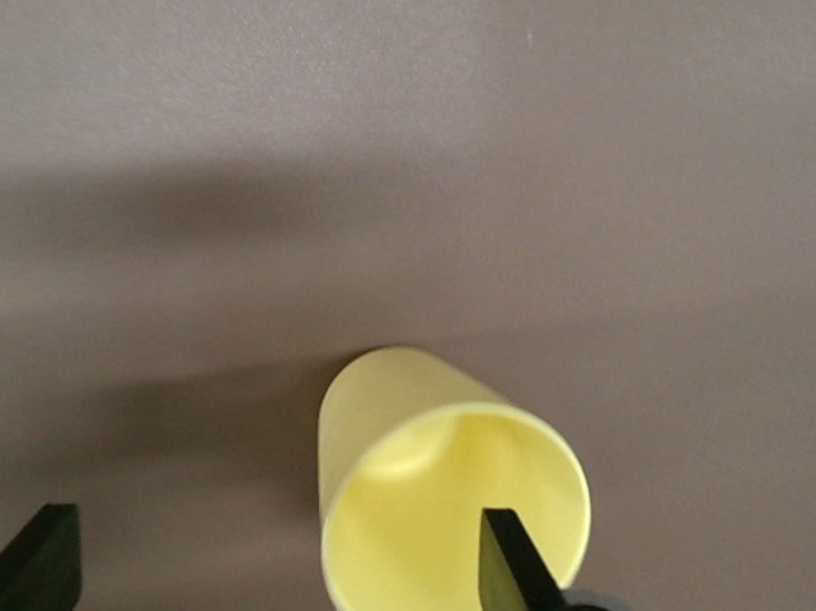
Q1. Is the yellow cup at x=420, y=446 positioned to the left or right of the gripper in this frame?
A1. right

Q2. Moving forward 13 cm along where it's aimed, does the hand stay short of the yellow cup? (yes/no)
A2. no

